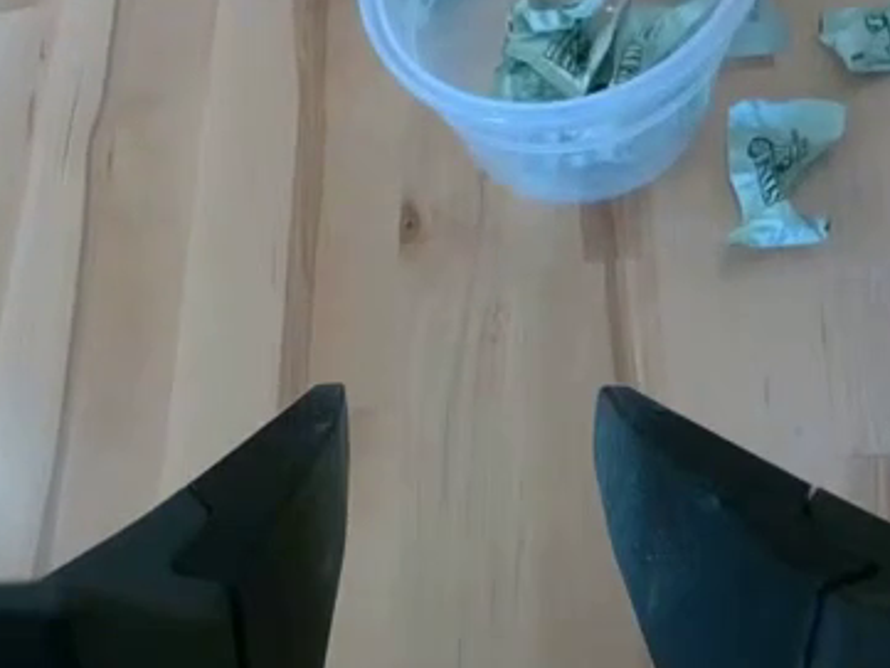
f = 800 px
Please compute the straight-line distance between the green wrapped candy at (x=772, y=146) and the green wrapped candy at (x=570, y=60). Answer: approximately 2.7 inches
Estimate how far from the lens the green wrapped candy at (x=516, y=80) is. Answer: approximately 10.6 inches
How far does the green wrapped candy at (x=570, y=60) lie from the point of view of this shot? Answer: approximately 9.9 inches
